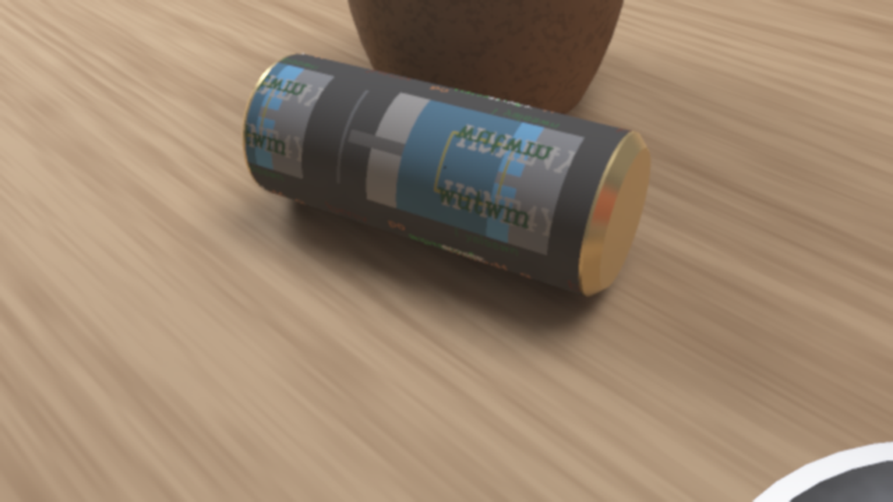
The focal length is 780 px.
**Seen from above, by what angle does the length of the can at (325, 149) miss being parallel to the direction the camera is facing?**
59 deg.

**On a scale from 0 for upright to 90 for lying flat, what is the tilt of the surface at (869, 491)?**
9 deg.

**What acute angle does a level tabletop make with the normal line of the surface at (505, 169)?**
49 deg.

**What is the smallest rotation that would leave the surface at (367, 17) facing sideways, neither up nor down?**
7 deg.

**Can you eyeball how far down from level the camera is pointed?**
41 deg.

